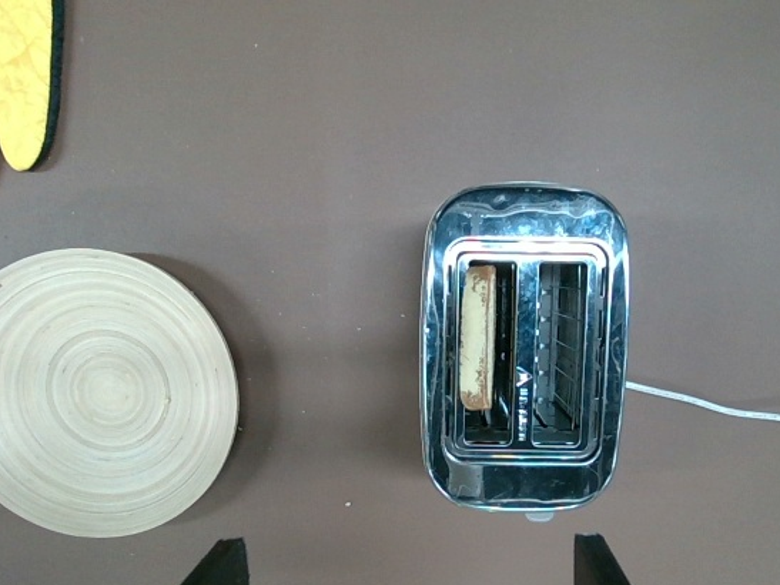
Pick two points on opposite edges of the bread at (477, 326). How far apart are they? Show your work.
True size ≈ 10.4 cm
Edges: (477, 266), (477, 410)
Size in the image = 410 - 266 = 144 px
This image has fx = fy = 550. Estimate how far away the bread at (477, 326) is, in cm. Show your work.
Depth = focal length × true size / size in the image = 550 × 10.4 / 144 = 39.7 cm
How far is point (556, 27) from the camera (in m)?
0.56
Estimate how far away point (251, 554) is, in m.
0.62
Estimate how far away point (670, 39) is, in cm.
55.6
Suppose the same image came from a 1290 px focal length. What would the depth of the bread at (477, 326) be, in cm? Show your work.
Depth = focal length × true size / size in the image = 1290 × 10.4 / 144 = 93.2 cm
